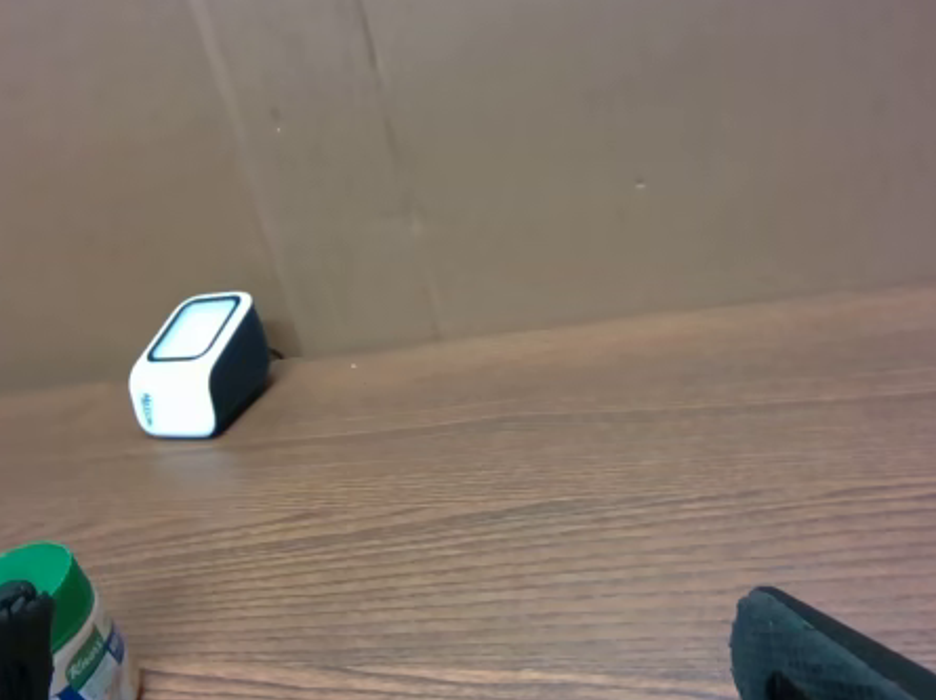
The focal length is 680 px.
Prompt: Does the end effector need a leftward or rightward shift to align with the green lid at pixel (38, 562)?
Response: It's left for the green lid at pixel (38, 562).

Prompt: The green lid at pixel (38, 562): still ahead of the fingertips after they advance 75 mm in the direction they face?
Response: yes

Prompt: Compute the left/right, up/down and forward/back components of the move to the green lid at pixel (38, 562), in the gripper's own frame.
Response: You'd move 173 mm to the left, 142 mm down and 177 mm forward.

